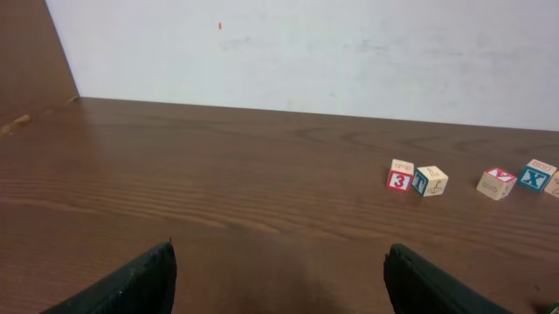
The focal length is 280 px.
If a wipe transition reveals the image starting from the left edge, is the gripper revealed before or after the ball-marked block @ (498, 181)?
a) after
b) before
b
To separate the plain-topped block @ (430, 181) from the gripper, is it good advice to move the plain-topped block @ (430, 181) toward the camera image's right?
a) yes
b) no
a
